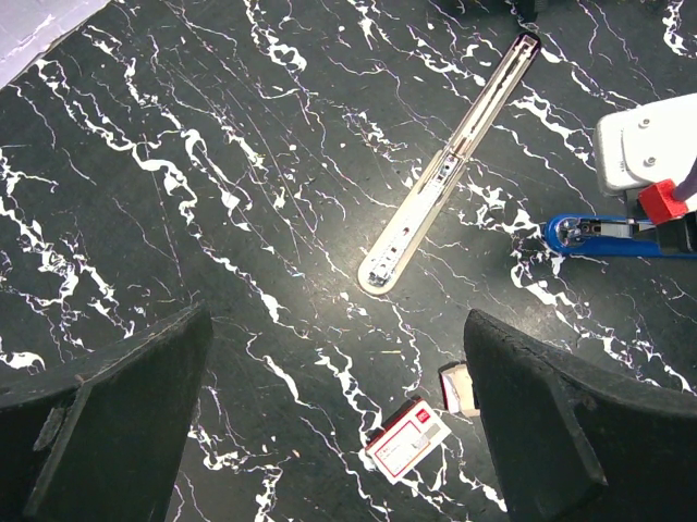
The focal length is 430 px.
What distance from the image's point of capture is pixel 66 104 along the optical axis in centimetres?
43.1

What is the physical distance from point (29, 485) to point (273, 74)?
42.8 cm

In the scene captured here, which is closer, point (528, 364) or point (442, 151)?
point (528, 364)

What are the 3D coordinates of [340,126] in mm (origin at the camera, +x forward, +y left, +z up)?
(420, 0, 135)

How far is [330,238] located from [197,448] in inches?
8.90

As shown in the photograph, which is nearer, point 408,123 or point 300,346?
point 300,346

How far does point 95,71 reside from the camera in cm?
43.5

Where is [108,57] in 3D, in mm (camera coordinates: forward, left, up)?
(437, 240, 214)

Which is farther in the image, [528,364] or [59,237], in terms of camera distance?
[59,237]

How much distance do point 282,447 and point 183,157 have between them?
29.2 centimetres

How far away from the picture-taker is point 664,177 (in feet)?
0.677

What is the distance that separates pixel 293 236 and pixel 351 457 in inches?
8.16

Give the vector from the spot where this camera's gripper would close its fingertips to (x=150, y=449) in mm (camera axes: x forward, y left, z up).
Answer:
(-46, 45, -27)

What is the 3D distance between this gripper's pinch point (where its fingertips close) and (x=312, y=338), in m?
0.250

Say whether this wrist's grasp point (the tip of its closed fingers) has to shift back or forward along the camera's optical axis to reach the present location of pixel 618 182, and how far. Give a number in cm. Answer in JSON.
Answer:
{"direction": "forward", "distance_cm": 6.9}

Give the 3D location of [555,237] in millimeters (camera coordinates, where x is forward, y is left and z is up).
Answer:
(391, -199, 24)

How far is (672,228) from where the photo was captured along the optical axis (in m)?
0.244

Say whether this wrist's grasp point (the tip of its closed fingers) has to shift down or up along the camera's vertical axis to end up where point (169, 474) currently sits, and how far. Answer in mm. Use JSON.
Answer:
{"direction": "down", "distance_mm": 38}

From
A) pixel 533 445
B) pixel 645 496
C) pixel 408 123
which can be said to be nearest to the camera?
pixel 645 496

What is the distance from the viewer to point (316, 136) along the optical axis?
419 millimetres

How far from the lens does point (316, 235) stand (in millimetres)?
406

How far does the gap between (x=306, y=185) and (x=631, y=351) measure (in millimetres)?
337

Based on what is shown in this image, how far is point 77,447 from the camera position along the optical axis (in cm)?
7.5

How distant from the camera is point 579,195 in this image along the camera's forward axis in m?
0.404

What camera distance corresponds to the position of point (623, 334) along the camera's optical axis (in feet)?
1.267

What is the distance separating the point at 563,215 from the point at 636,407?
0.374 m

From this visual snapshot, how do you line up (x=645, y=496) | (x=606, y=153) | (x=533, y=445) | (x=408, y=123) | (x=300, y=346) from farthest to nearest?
(x=408, y=123)
(x=300, y=346)
(x=606, y=153)
(x=533, y=445)
(x=645, y=496)
